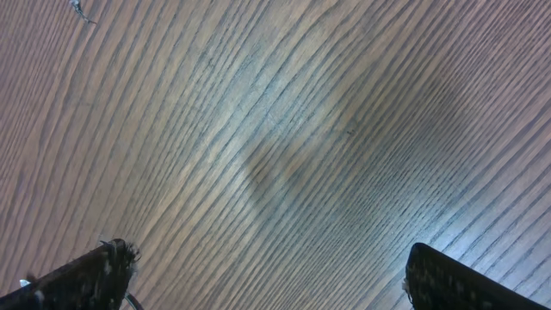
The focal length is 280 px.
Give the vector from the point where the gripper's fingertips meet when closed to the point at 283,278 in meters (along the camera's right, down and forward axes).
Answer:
(0.008, 0.059, 0.115)

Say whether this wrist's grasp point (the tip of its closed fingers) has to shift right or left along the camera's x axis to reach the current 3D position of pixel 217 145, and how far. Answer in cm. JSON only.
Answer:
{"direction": "left", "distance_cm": 4.0}

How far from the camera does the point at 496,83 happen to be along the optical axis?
0.167m

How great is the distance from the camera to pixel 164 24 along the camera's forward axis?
196mm

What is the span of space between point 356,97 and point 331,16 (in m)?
0.054

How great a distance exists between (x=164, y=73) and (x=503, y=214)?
248 mm

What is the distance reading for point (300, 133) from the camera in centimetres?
19.1

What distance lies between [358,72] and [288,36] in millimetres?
51

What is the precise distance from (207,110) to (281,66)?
0.061m

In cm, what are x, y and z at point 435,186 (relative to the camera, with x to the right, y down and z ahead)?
(10.6, 2.1, 18.2)

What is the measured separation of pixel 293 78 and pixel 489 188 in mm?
145

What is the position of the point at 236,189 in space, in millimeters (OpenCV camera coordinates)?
(-27, 26, 205)

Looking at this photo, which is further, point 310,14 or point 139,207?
point 139,207

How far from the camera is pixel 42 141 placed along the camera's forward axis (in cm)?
22.8

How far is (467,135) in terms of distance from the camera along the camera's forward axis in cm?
17.4

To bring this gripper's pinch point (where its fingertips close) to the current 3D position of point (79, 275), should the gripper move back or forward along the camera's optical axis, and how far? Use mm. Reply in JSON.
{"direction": "back", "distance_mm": 26}

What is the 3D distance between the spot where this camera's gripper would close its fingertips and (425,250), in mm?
49

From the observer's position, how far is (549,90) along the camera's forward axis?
163 millimetres

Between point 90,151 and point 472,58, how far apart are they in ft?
0.911

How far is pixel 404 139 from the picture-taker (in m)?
0.181

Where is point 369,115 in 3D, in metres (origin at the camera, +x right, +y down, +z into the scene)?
(0.063, -0.025, 0.182)

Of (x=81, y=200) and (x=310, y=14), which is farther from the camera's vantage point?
(x=81, y=200)

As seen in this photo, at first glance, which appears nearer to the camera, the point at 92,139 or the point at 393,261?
the point at 393,261

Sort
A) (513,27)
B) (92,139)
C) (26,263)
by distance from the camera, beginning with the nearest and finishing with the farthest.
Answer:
1. (513,27)
2. (92,139)
3. (26,263)

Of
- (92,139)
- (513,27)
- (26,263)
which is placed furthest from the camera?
(26,263)

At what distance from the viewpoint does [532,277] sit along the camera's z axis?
18.1 centimetres

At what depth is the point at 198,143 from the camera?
0.205 m
